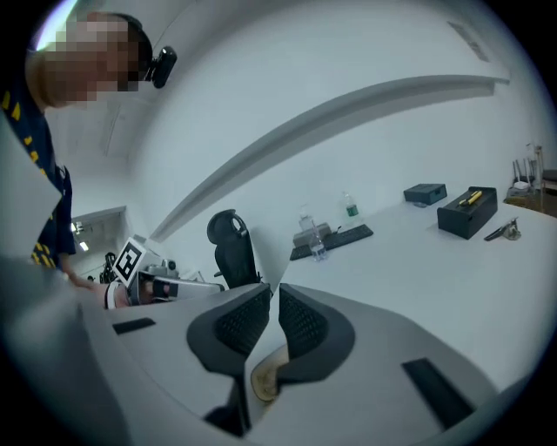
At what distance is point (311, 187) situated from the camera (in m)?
0.842

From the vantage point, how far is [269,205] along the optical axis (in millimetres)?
961

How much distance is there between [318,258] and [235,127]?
3.072ft

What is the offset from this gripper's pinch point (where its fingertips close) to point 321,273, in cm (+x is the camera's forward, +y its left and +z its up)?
(36.0, -16.9, -14.9)

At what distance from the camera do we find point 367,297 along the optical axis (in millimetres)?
265

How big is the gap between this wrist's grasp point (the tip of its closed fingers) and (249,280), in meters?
0.833

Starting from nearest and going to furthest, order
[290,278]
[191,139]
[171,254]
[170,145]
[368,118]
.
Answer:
[290,278], [368,118], [191,139], [170,145], [171,254]

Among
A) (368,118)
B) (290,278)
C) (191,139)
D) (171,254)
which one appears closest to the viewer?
(290,278)

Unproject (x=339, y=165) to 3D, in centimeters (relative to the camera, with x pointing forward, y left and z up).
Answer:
(75.5, -38.6, 34.4)

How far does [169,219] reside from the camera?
1.334 metres

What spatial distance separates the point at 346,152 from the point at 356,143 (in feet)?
0.287

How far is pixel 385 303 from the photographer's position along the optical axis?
22.0 cm

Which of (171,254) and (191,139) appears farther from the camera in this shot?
(171,254)

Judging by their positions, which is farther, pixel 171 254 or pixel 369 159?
pixel 171 254

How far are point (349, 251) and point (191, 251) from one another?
5.463ft

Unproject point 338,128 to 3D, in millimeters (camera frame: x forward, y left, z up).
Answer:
(699, -379, 588)

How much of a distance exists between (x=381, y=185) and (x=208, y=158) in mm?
1224

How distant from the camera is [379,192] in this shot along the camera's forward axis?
28.01 inches

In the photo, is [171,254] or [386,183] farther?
[171,254]

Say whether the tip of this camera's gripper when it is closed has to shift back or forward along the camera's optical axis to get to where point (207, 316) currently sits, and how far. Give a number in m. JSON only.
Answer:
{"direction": "back", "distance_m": 0.052}

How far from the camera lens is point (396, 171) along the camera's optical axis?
64.6 cm

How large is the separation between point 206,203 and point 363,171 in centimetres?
130.6

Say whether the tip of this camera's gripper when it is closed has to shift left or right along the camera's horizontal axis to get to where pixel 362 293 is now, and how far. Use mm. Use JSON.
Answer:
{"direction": "right", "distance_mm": 227}

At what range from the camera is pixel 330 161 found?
0.767 m

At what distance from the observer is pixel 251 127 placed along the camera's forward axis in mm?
718

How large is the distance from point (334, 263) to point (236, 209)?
85.6 cm

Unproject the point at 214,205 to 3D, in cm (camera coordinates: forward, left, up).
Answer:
(112.8, 59.1, 13.8)
